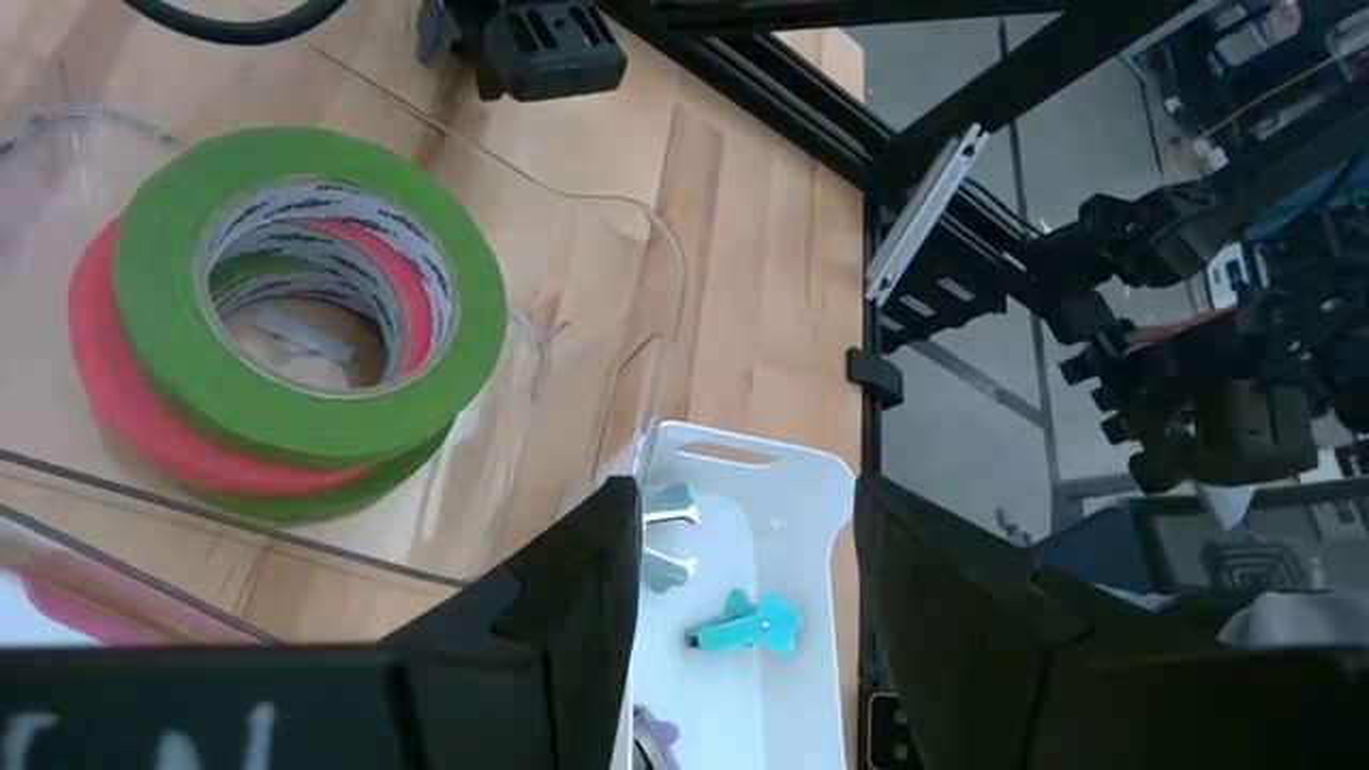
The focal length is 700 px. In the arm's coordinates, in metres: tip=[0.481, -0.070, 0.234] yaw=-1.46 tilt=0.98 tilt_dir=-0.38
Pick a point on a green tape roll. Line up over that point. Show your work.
Green tape roll: at (268, 174)
Where the gripper would land: (382, 654)
Gap right in the picture ≈ -0.087 m
Gap up in the picture ≈ 0.140 m
Picture right, in the arm's axes = (cos(yaw), sin(yaw)) = (cos(-1.46), sin(-1.46)) = (0.111, -0.994)
Picture up, in the arm's axes = (-sin(yaw), cos(yaw)) = (0.994, 0.111)
Move = gap right × picture right + gap up × picture up = -0.087 × (0.111, -0.994) + 0.140 × (0.994, 0.111) = (0.130, 0.102) m
New position = tip + move = (0.481, -0.070) + (0.130, 0.102) = (0.611, 0.032) m
Length of the move = √(0.130² + 0.102²) = 0.165 m
Already lined up (within 0.02 m)? 0.165 ≥ 0.02, so no
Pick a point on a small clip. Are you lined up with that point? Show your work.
Small clip: at (762, 623)
Where the gripper would land: (382, 654)
Gap right in the picture ≈ 0.173 m
Gap up in the picture ≈ 0.024 m
Picture right, in the arm's axes = (cos(yaw), sin(yaw)) = (cos(-1.46), sin(-1.46)) = (0.111, -0.994)
Picture up, in the arm's axes = (-sin(yaw), cos(yaw)) = (0.994, 0.111)
Move = gap right × picture right + gap up × picture up = 0.173 × (0.111, -0.994) + 0.024 × (0.994, 0.111) = (0.043, -0.169) m
New position = tip + move = (0.481, -0.070) + (0.043, -0.169) = (0.524, -0.239) m
Length of the move = √(0.043² + (-0.169)²) = 0.174 m
Lined up (within 0.02 m)? 0.174 ≥ 0.02, so no
